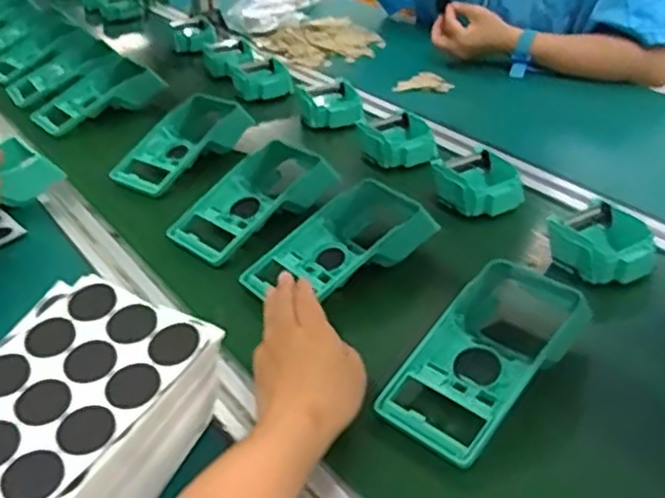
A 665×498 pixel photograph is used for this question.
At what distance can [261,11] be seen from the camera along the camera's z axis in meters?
1.305

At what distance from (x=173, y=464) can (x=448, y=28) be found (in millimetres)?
834

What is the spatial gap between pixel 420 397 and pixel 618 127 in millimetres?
623

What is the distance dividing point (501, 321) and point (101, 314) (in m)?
0.350

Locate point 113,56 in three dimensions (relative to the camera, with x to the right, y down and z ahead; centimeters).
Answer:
(-33.9, -29.8, 103.9)

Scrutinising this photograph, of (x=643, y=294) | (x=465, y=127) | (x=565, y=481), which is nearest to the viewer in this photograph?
(x=565, y=481)

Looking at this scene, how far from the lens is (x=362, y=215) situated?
0.711 meters

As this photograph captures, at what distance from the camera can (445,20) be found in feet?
3.514

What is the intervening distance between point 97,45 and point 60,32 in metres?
0.112

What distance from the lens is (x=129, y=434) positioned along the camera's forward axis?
15.07 inches

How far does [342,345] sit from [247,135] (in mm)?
497

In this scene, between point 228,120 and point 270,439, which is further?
point 228,120

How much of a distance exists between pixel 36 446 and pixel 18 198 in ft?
1.482

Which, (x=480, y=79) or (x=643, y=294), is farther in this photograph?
(x=480, y=79)

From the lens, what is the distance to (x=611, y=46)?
100.6 cm

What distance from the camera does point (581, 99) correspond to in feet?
3.399

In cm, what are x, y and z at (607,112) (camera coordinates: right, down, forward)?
(38.3, -19.3, 101.6)

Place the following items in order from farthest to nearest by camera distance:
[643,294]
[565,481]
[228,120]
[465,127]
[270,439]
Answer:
[465,127], [228,120], [643,294], [565,481], [270,439]

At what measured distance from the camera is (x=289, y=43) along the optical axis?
1.174 meters

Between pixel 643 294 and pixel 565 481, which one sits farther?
pixel 643 294

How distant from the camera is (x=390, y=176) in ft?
2.772

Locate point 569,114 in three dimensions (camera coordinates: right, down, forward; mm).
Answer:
(333, -192, 1022)

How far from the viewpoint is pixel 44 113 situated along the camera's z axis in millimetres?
974
